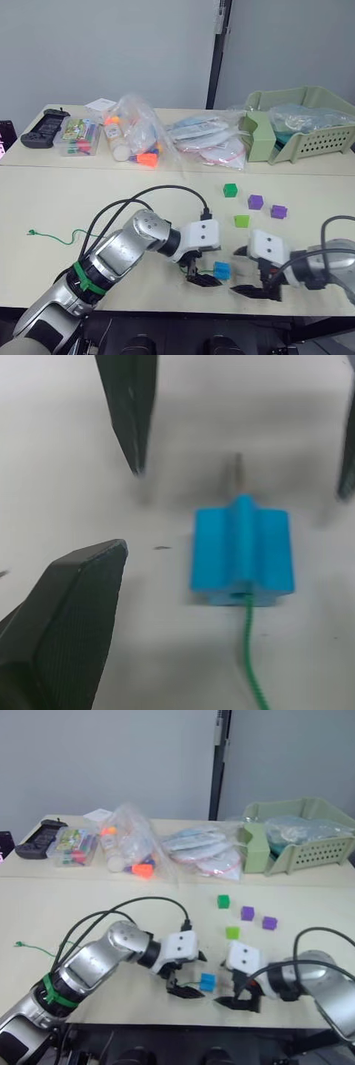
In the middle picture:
nearer of pixel (149, 501) and pixel (227, 624): pixel (227, 624)
distance from camera to pixel (280, 416): 16 centimetres
pixel (123, 398)/pixel (65, 632) closer to camera: pixel (65, 632)
measured distance pixel (313, 622) to pixel (65, 632): 9 centimetres
distance from camera to pixel (313, 622): 12 centimetres
3D distance between pixel (227, 624) and pixel (149, 501): 6 centimetres
